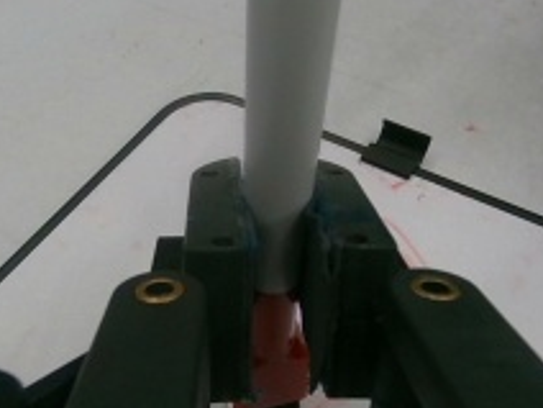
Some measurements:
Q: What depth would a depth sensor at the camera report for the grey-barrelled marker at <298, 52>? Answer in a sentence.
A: The scene depth at the grey-barrelled marker at <298, 52> is 7.5 centimetres.
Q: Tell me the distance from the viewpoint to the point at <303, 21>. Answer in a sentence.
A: By my estimate, the point at <303, 21> is 7.2 centimetres from the camera.
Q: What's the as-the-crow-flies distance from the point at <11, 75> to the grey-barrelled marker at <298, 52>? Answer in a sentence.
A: From the point at <11, 75> to the grey-barrelled marker at <298, 52> it is 16.3 centimetres.
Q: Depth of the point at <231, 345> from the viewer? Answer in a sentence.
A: In this image, the depth of the point at <231, 345> is roughly 8.2 centimetres.
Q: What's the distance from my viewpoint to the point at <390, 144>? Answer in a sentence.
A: Along the camera's viewing axis, the point at <390, 144> is 18.3 centimetres out.
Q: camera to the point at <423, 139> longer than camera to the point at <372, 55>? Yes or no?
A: No.
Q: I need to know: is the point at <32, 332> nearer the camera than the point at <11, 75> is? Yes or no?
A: Yes.
